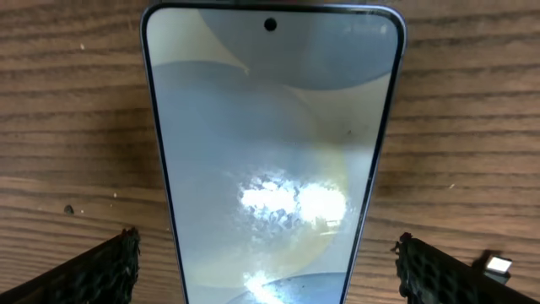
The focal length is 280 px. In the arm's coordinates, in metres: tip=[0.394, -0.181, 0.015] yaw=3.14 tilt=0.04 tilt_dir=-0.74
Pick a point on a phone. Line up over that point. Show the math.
Phone: pixel (272, 152)
Where the gripper would land: (269, 224)
Offset right in the image ≈ 0.001 m
Offset up in the image ≈ 0.032 m
Image right, in the arm's axes = (cos(yaw), sin(yaw)) = (cos(3.14), sin(3.14)) = (-1.000, 0.002)
Image up, in the arm's axes = (-sin(yaw), cos(yaw)) = (-0.002, -1.000)
Move = offset right * image right + offset up * image up = 0.001 * (-1.000, 0.002) + 0.032 * (-0.002, -1.000) = (-0.001, -0.032) m
New position = tip + move = (0.394, -0.181) + (-0.001, -0.032) = (0.393, -0.213) m
Distance to move = sqrt((-0.001)^2 + (-0.032)^2) = 0.032 m
Lined up to begin with (within 0.02 m)? 0.032 >= 0.02, so no
